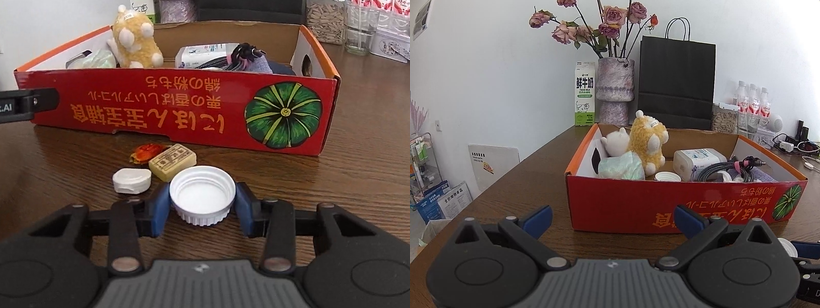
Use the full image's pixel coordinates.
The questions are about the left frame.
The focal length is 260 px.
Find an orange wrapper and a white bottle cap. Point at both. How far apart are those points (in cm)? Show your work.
Orange wrapper: at (143, 152), depth ≈ 20.3 cm
White bottle cap: at (202, 194), depth ≈ 14.6 cm
Offset across the image ≈ 5.0 cm
Depth offset = 20.3 - 14.6 = 5.7 cm
Straight-line distance = √(offset across the image² + depth offset²) = √(5.0² + 5.7²) = 7.6 cm
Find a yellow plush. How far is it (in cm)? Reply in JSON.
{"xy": [136, 42], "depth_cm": 32.0}
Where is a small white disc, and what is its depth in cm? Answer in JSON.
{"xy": [132, 180], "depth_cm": 17.6}
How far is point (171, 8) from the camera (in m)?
0.649
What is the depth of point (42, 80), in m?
0.228
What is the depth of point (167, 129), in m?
0.225
